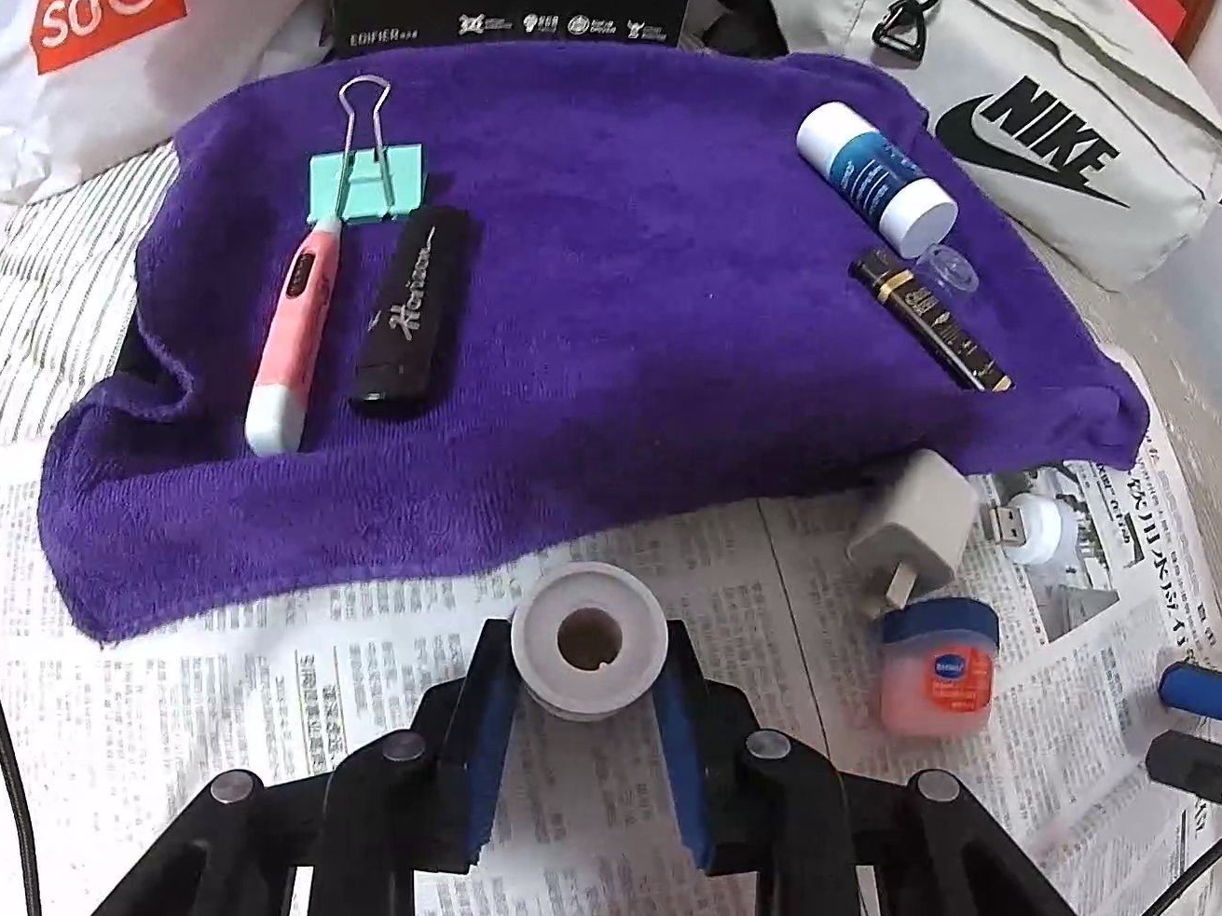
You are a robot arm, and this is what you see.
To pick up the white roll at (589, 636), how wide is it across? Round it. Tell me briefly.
3 centimeters
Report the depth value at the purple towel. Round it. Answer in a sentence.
That's 17 centimeters.
